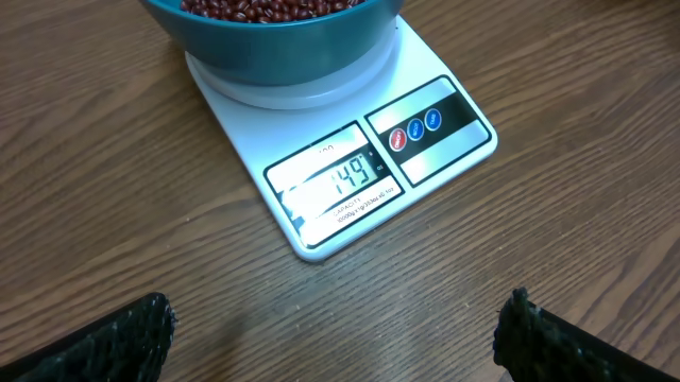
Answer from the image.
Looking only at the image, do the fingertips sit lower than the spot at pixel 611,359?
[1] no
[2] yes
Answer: [1] no
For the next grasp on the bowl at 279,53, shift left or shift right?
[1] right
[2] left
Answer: [2] left
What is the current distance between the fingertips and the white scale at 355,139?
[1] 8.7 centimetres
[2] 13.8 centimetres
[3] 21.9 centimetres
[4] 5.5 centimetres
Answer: [2] 13.8 centimetres
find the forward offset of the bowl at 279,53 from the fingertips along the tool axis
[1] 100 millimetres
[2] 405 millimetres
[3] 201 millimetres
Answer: [1] 100 millimetres
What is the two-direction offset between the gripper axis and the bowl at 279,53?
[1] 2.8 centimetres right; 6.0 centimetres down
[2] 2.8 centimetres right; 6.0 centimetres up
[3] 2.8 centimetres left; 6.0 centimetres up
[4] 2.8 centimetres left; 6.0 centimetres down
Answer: [3] 2.8 centimetres left; 6.0 centimetres up
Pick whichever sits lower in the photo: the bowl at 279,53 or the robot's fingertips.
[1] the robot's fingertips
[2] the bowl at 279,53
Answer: [1] the robot's fingertips
